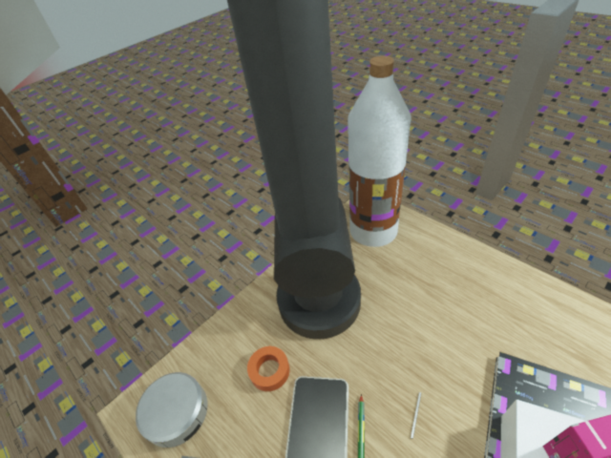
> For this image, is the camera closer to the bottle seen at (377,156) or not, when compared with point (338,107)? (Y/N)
Y
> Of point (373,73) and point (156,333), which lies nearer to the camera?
point (373,73)
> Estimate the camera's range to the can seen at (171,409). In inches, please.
about 18.3 inches
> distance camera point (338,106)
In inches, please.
about 111.1 inches
